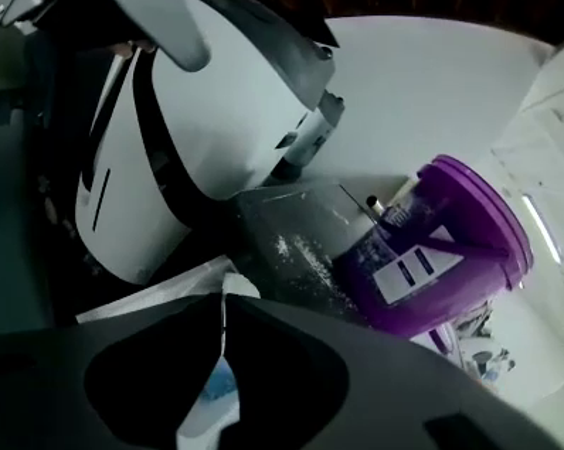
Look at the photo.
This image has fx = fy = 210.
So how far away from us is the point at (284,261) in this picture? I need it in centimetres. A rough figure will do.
~18 centimetres.
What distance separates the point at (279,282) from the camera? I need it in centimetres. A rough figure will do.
~16 centimetres.
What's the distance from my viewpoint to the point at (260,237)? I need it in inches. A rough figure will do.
~7 inches.
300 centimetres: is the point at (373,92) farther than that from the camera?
Nope.
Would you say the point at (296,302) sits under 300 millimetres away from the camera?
Yep.
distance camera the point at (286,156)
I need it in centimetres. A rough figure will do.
~101 centimetres.
